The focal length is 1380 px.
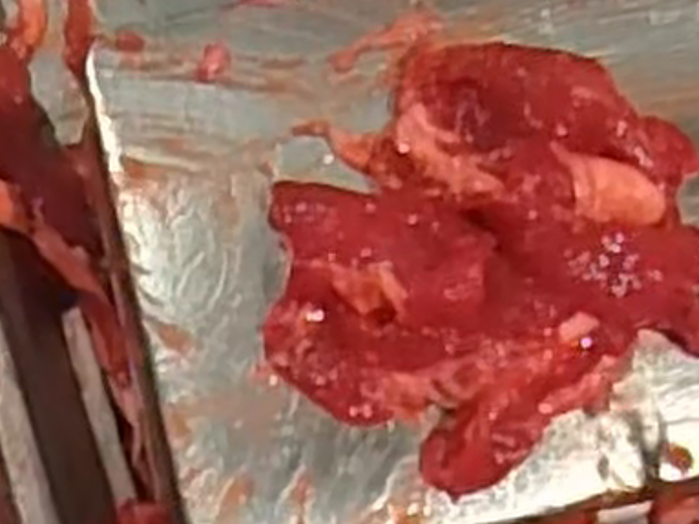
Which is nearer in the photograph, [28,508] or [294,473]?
[294,473]

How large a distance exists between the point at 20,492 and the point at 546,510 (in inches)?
7.02

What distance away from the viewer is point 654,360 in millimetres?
428

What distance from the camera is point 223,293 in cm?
42.8

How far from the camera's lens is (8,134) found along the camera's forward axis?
1.800 ft

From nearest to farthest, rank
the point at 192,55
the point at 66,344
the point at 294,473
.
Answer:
the point at 294,473
the point at 192,55
the point at 66,344

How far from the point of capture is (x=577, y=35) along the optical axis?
46.4 cm

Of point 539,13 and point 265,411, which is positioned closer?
point 265,411

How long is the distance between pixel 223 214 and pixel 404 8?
96 millimetres

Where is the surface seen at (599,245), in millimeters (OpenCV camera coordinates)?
(74, -5, 413)

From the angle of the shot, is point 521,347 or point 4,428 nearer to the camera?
point 521,347

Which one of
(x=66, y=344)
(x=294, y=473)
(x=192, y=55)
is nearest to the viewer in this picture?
(x=294, y=473)

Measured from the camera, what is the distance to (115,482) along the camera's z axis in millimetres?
519

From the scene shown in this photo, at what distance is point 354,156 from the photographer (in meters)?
0.441

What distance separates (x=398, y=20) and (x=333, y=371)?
0.124 meters

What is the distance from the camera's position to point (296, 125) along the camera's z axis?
0.447 meters

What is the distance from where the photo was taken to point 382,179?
43.6cm

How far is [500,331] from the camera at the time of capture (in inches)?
16.30

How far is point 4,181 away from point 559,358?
0.234m

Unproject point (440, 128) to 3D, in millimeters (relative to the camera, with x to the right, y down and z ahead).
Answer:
(29, -42, 439)

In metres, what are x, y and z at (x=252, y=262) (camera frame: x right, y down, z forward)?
(-0.030, 0.000, 0.433)

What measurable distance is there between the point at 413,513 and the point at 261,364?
63mm

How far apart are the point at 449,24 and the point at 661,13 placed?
0.073 m
